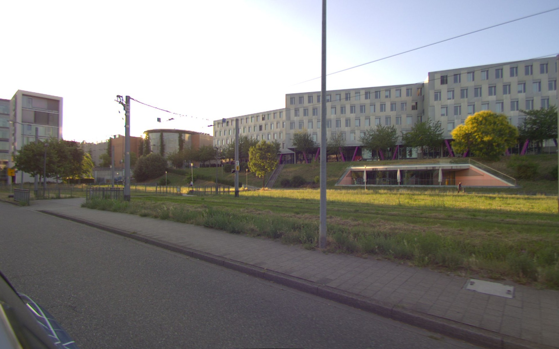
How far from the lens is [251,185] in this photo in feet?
241

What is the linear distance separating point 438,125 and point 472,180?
88.2 ft

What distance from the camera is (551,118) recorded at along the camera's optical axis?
50459mm

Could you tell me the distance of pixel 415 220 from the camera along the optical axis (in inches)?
347

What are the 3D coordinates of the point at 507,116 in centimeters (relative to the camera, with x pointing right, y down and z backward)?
(4193, -997, -5255)

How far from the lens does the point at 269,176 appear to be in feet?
250

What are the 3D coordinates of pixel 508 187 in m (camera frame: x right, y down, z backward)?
(35.24, 2.07, -43.81)

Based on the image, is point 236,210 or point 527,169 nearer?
point 236,210

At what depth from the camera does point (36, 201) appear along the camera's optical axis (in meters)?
22.4

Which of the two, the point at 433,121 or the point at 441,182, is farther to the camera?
the point at 433,121

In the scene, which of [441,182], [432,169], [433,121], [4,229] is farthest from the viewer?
[433,121]

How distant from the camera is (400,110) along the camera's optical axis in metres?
79.6

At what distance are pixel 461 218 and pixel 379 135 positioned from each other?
2572 inches

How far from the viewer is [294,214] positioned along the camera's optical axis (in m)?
10.1

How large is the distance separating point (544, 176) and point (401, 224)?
51.6 m

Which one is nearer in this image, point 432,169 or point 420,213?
point 420,213

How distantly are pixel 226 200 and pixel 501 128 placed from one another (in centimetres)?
5303

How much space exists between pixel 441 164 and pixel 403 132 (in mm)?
25177

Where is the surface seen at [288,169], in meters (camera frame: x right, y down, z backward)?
(3.68, -1.06, -77.50)

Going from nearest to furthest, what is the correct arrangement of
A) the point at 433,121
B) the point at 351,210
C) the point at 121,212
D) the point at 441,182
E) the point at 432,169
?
the point at 351,210, the point at 121,212, the point at 441,182, the point at 432,169, the point at 433,121

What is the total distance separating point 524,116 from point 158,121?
7603 centimetres

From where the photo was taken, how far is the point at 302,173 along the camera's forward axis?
71582 millimetres

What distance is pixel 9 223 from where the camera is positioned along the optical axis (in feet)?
33.9
